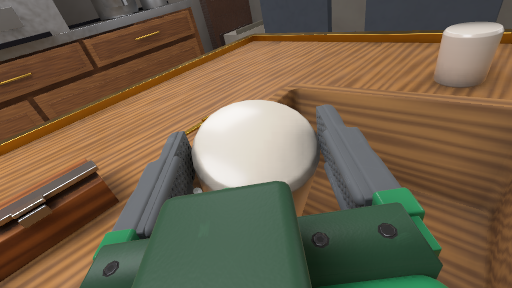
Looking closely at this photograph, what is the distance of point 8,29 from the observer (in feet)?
5.629

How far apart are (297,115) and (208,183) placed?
0.074 metres

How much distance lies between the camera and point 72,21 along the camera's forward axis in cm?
258.2

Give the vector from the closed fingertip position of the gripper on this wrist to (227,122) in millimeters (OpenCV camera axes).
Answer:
(-17, -9, 0)

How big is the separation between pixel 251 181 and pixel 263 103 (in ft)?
0.212

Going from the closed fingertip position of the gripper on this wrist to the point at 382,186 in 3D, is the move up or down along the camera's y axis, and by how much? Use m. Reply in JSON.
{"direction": "down", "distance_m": 0.020}

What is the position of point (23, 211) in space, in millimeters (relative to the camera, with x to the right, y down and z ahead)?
(-281, 82, 290)

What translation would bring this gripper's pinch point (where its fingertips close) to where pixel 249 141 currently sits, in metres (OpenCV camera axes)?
(-0.002, 0.003, -0.011)

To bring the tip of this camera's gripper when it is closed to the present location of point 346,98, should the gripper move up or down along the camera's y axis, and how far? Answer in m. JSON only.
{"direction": "up", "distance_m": 0.045}

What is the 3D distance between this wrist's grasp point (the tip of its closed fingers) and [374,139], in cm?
17.3

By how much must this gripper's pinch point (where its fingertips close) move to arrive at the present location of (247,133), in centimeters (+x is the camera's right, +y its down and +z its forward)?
(-0.3, -0.2, -0.7)

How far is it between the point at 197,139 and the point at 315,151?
7.2 cm

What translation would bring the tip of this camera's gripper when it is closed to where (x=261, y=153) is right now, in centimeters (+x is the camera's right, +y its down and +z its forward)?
(0.5, 1.0, -1.7)

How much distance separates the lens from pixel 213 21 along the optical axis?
11.560 ft

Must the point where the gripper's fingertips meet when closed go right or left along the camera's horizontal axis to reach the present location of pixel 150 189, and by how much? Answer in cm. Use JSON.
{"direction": "left", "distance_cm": 4.7}

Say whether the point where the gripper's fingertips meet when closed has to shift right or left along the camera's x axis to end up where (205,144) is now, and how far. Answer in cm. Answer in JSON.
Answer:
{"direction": "left", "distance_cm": 2.9}

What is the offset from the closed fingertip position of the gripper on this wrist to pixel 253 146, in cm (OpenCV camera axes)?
(0.1, 0.6, -1.4)

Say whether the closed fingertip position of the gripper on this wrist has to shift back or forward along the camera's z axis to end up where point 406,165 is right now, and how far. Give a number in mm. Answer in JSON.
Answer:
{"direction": "forward", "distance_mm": 103}

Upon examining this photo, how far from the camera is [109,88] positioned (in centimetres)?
227.1

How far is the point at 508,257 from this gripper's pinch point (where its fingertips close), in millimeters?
187
